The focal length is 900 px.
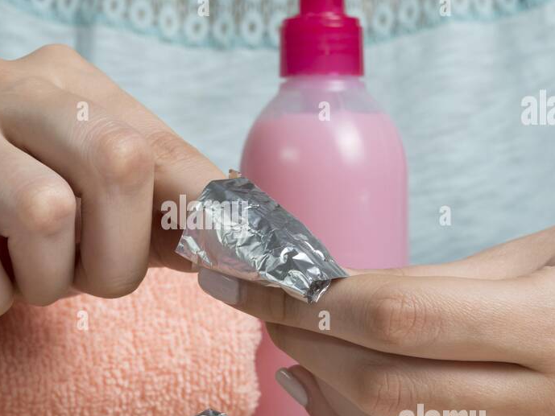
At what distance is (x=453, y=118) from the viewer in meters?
0.76

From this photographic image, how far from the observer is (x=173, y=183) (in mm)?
340

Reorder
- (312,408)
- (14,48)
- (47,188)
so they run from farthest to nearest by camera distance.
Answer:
(14,48) > (312,408) > (47,188)

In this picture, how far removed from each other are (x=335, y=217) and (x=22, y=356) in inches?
6.1

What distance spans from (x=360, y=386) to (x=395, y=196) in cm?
14

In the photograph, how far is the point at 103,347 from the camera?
394 millimetres

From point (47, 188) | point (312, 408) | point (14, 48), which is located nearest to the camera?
point (47, 188)

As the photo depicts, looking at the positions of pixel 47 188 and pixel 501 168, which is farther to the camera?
pixel 501 168

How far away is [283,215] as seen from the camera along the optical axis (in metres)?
0.31

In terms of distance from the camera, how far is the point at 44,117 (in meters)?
0.33

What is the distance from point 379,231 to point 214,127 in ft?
1.11

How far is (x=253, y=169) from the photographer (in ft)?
1.45

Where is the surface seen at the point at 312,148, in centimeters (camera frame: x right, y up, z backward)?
(2, 3, -42)

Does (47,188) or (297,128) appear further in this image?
(297,128)

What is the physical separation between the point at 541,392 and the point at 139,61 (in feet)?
1.66

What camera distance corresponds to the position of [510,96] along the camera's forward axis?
0.78m

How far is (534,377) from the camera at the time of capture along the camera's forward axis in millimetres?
318

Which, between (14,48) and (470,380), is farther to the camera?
(14,48)

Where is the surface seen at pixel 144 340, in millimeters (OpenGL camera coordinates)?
(-60, -60, -399)

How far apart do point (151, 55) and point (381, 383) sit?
1.58 feet

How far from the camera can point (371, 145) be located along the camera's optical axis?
431mm

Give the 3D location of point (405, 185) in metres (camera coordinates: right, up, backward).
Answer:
(0.06, 0.01, -0.45)

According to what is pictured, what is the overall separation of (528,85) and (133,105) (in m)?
0.48
